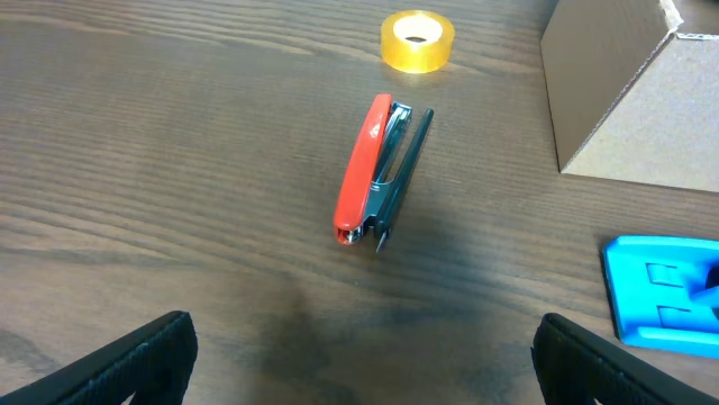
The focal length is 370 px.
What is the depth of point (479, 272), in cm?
19.5
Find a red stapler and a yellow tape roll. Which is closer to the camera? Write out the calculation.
Red stapler: at (371, 198), depth ≈ 19.7 cm
Yellow tape roll: at (418, 32), depth ≈ 28.2 cm
Compare the depths: 19.7 < 28.2
Closer: red stapler
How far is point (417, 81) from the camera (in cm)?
27.1
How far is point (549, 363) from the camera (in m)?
0.090
